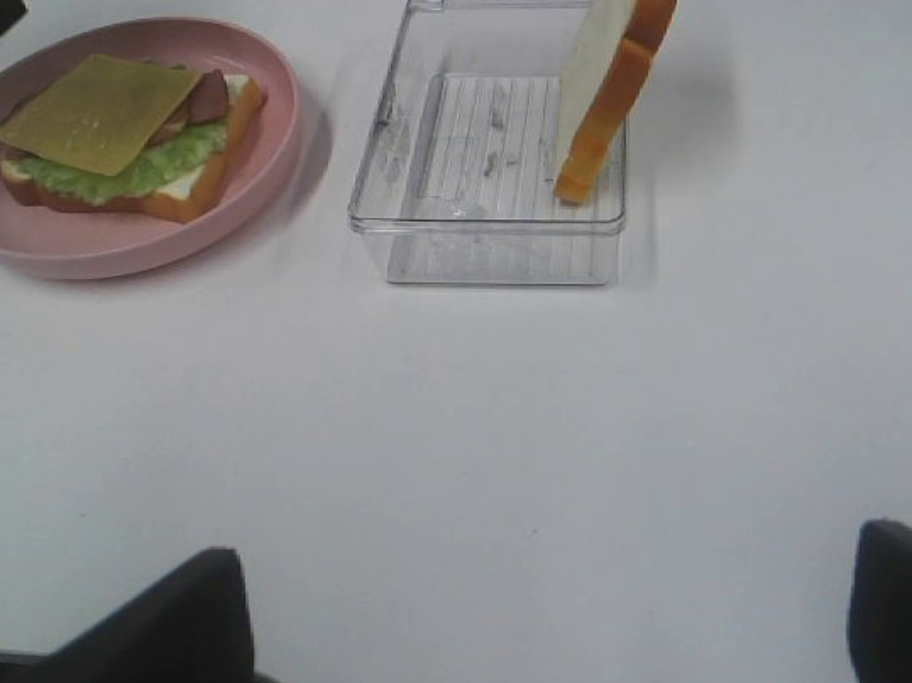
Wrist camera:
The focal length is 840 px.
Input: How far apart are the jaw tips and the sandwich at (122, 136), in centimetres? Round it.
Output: 43
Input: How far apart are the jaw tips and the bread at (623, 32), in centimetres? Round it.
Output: 31
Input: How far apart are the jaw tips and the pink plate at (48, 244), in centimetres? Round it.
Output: 44
